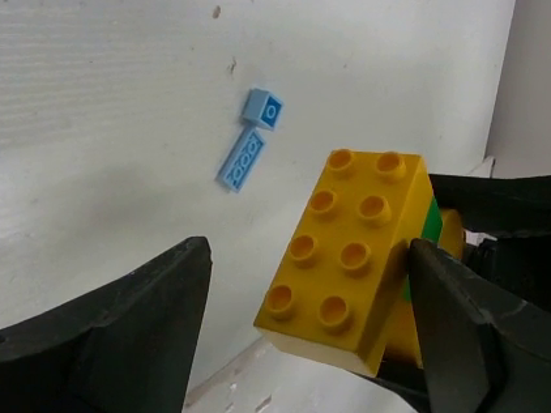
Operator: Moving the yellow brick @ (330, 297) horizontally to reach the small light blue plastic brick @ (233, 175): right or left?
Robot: Left
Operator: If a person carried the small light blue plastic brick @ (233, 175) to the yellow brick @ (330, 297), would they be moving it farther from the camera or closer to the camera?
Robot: Closer
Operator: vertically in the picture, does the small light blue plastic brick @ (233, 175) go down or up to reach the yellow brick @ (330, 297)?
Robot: Down
